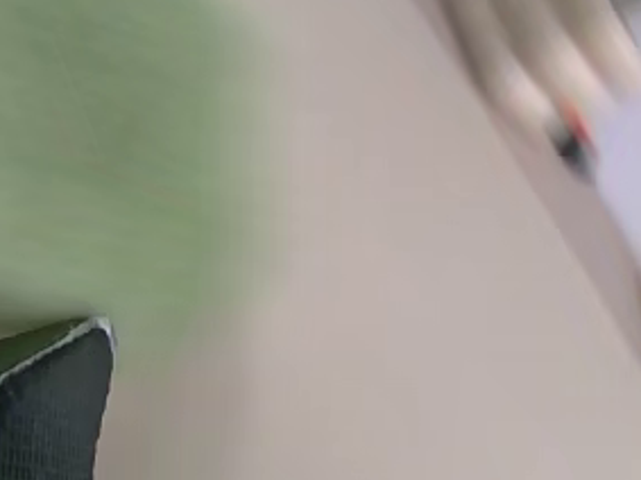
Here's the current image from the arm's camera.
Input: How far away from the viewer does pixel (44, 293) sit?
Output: About 9.4 cm
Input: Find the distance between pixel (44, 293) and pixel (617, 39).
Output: About 43.5 cm
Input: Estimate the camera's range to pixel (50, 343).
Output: About 8.4 cm
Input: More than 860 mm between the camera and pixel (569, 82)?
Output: No
